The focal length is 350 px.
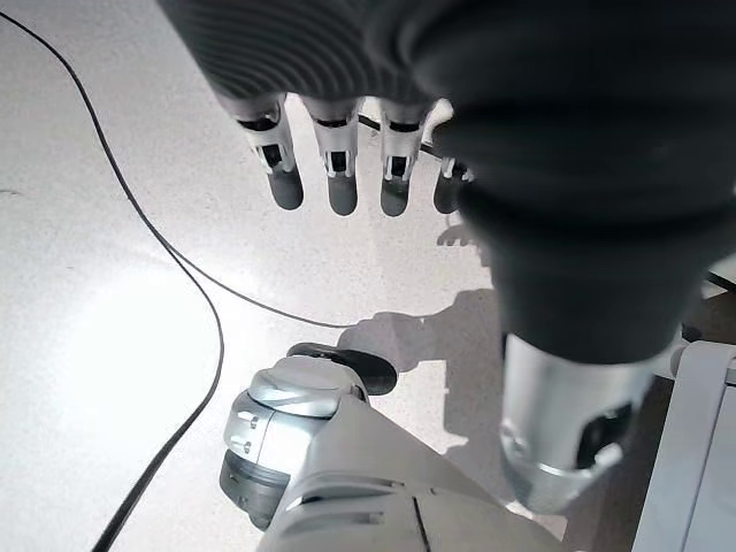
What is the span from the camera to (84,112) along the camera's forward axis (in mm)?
577

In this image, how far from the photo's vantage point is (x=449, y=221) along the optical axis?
63.9 centimetres

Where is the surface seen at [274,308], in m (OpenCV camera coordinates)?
(-0.147, 0.008, 0.587)

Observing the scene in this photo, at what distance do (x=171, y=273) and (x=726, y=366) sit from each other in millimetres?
843

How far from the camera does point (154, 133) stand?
58.7cm

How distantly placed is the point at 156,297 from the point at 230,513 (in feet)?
1.140

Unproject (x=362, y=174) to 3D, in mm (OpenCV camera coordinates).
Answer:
(1, -232, 632)

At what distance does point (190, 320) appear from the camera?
556mm

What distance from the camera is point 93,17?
59.9 centimetres

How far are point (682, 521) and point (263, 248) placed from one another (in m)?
0.734

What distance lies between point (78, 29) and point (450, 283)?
0.760m

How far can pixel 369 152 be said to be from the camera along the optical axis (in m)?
0.632

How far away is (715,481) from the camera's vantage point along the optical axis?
18.56 inches

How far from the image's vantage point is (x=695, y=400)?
21.33 inches

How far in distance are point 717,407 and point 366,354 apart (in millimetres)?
511

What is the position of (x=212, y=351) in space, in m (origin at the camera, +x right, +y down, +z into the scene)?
(-0.236, 0.074, 0.556)

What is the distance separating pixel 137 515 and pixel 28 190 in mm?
525

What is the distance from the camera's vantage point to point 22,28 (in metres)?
0.590
